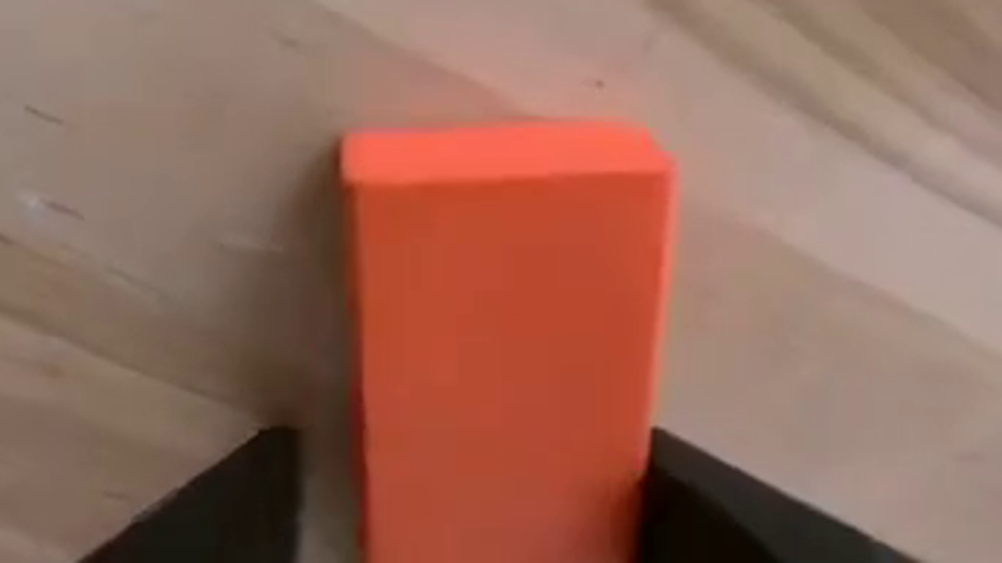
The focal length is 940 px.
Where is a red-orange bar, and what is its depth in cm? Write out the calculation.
Position in the image: (503, 390)
Opposite edges: (355, 411), (656, 397)
Apparent size = √((656 − 355)² + (411 − 397)²) = 301 px
True size ≈ 2.9 cm
Depth = focal length × true size / apparent size = 940 × 2.9 / 301 = 9.1 cm
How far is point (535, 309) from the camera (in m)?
0.09
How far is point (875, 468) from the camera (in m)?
0.11
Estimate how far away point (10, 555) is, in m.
0.11
